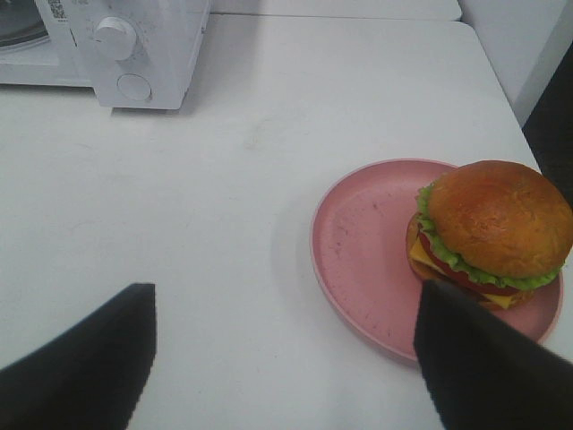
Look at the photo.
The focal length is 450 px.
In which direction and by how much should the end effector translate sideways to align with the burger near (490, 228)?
right by 14.2cm

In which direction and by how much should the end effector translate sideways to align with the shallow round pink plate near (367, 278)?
right by 7.4cm

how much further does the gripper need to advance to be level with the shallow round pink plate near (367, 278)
~23.2cm

